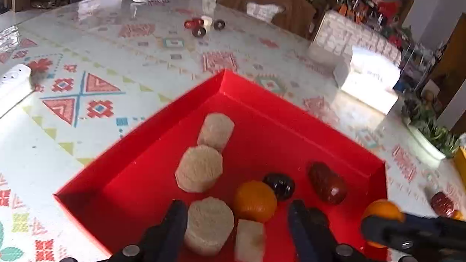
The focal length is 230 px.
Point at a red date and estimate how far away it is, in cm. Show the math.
Position in the image: (330, 186)
Opposite edges: (317, 194), (335, 172)
Apparent size = sqrt((335 - 317)**2 + (194 - 172)**2) = 28 px
Physical size ~ 2.7 cm
Distance from the camera = focal length * physical size / apparent size = 230 * 2.7 / 28 = 22.2 cm
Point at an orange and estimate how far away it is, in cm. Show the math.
Position in the image: (254, 197)
Opposite edges: (234, 197), (276, 204)
Apparent size = sqrt((276 - 234)**2 + (204 - 197)**2) = 43 px
Physical size ~ 3.3 cm
Distance from the camera = focal length * physical size / apparent size = 230 * 3.3 / 43 = 17.7 cm
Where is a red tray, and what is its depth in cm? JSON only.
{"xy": [111, 199], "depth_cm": 15.4}
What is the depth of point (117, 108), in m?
0.225
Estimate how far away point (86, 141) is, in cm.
18.4
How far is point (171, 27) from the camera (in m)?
0.426
